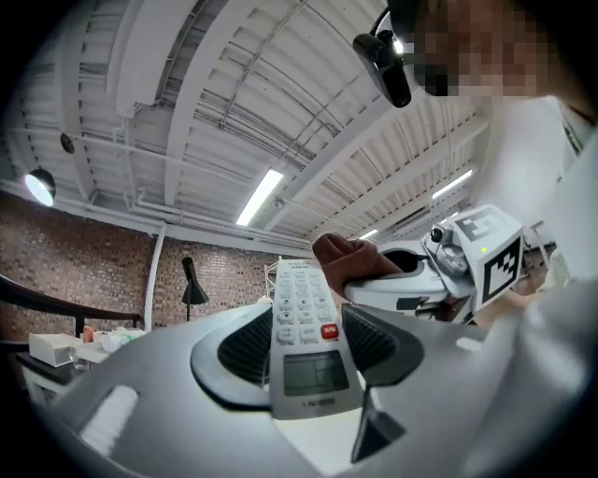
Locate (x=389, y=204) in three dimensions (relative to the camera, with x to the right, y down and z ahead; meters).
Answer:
(2.437, -0.871, 3.590)

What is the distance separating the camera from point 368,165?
2.325m

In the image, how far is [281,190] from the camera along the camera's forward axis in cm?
253.4

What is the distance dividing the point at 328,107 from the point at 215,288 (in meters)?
3.272

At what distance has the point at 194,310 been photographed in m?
1.802

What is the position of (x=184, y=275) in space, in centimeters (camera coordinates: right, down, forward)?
(-199.2, 68.0, 194.3)

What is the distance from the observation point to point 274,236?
3177 millimetres

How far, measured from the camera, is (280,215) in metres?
2.611

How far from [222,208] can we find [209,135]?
1.434m

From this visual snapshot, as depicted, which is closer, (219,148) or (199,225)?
(219,148)

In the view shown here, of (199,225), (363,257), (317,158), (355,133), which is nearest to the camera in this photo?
(363,257)

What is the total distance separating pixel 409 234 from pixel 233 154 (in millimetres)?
5859

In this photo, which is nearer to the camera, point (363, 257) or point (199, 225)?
point (363, 257)

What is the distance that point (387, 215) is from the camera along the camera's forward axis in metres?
4.036

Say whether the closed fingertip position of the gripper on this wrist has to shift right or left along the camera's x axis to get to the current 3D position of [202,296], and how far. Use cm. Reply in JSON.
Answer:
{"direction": "left", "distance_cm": 48.8}

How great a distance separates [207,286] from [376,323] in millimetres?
2801

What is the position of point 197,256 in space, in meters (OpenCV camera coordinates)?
(-1.924, 0.378, 2.243)

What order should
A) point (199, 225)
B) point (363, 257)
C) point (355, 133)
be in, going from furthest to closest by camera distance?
1. point (199, 225)
2. point (355, 133)
3. point (363, 257)

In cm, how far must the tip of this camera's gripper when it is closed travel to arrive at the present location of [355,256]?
6.0

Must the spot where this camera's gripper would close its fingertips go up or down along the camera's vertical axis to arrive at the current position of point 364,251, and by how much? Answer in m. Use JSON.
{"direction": "up", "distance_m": 0.038}

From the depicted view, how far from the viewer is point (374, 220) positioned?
167.27 inches

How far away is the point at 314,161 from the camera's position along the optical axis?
6.630ft

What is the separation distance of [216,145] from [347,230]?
13.088ft

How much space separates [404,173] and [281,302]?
3410 mm

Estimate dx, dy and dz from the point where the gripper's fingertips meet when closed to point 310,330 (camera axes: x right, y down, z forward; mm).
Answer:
(-3, 7, -31)

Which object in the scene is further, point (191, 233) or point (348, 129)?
point (191, 233)

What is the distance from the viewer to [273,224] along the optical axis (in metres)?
2.806
